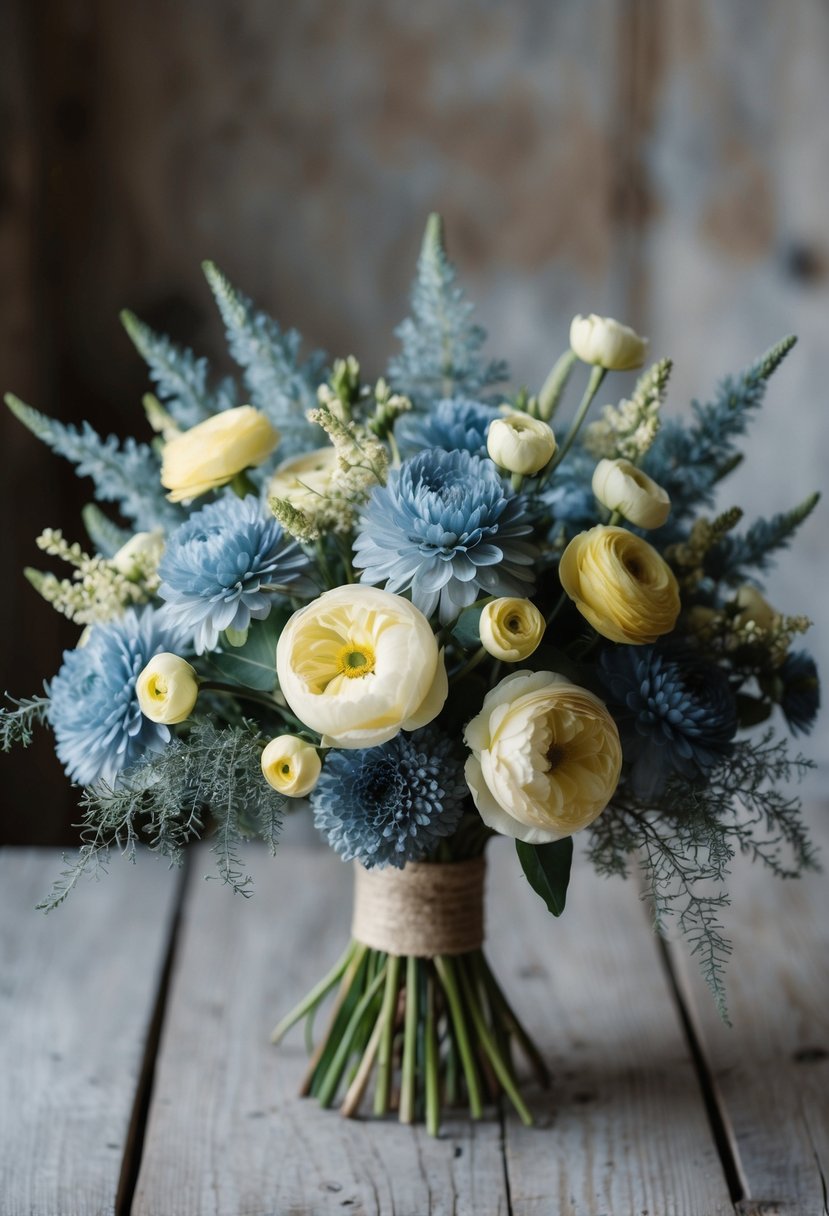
Operator: nearer the camera? the dusty blue flower at (446, 534) or the jute twine
Robot: the dusty blue flower
Operator: dist the blue fern frond at (441, 335) to the jute twine at (421, 907) (millimetres)?
Robot: 248 mm
Operator: Depth of the cream ranunculus bloom at (541, 758) from the viewer (millimetres)?
Robot: 692 mm
Operator: Judging from the image, how far is the blue-green feathery foliage at (271, 364) from the dusty blue flower at (446, 534) (millimetres)?
Robot: 152 mm
Operator: Depth comparison between pixel (9, 962) and the blue fern frond at (441, 335): which is farther?
Robot: pixel (9, 962)
Operator: Which is at a greater distance from the camera, the blue-green feathery foliage at (271, 364) or pixel (641, 986)?
Robot: pixel (641, 986)
Operator: What's the 3D distance the cream ranunculus bloom at (541, 758) to pixel (801, 1026) (millimetres)?
Robot: 295 mm
Operator: Pixel (801, 1026) is how far from the camera (millimetres)?
Robot: 905 mm
